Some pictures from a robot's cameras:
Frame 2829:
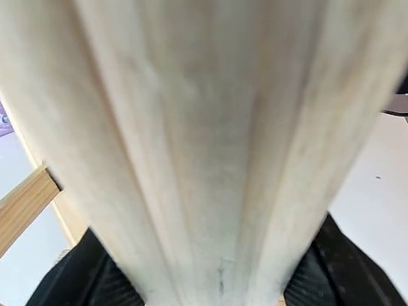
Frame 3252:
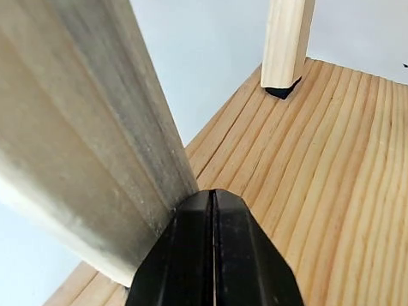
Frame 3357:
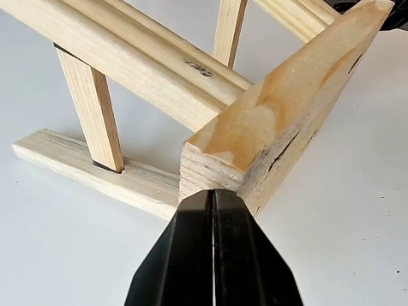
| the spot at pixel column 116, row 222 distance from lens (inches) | 8 |
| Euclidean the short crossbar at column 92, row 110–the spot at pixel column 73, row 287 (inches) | 5 |
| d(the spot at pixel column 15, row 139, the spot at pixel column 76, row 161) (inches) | 4 |
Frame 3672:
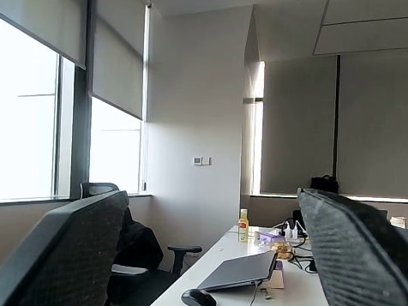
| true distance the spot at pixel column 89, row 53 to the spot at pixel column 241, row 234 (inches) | 61 |
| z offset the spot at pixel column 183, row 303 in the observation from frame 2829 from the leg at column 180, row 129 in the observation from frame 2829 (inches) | 1 |
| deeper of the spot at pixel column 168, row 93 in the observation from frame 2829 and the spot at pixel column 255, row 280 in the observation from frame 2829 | spot at pixel column 255, row 280 in the observation from frame 2829 |
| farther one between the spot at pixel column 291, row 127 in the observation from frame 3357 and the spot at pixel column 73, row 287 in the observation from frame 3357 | spot at pixel column 73, row 287 in the observation from frame 3357 |
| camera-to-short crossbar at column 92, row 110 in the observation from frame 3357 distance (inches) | 7 |
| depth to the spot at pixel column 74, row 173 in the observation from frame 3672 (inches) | 64 |
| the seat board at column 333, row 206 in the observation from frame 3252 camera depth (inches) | 5 |
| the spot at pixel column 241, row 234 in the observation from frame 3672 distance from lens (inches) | 56 |
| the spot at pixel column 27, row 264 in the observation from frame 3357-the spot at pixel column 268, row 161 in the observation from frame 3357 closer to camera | spot at pixel column 268, row 161 in the observation from frame 3357 |
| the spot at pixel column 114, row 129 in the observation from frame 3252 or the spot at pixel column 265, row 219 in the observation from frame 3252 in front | spot at pixel column 114, row 129 in the observation from frame 3252 |
